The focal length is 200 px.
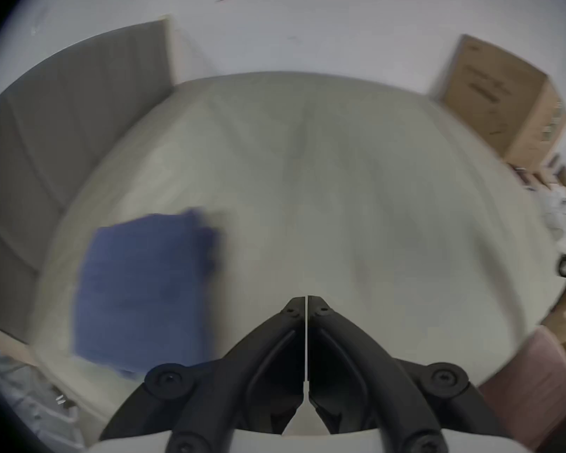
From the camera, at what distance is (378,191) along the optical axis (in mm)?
304

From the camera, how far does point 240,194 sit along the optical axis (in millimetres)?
297

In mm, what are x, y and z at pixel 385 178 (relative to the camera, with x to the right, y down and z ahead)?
(187, -88, 324)

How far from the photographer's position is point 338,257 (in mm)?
239

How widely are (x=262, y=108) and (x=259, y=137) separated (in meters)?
0.167

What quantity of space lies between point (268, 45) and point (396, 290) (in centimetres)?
102.6

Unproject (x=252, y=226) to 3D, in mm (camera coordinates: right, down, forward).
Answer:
(-40, 1, 265)

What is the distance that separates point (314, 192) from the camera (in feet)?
0.987

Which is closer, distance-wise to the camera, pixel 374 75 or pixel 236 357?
pixel 236 357

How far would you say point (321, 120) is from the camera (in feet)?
1.459

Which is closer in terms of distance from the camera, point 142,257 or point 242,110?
point 142,257

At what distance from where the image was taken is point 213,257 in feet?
0.787

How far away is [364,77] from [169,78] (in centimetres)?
96.6

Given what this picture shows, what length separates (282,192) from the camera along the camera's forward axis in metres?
0.300

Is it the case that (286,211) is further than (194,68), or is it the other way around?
(194,68)

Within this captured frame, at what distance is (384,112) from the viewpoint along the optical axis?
0.508 m

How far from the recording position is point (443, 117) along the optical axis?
587mm

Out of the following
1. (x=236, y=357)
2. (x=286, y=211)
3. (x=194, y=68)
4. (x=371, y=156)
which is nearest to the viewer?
(x=236, y=357)

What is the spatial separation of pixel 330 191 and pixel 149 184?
0.325 meters

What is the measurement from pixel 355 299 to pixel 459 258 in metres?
0.198

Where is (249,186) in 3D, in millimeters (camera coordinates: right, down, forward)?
(-53, -62, 307)

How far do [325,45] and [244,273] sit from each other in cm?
100.8

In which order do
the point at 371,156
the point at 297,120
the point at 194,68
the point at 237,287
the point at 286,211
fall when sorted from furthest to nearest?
the point at 194,68 > the point at 297,120 > the point at 371,156 > the point at 286,211 > the point at 237,287
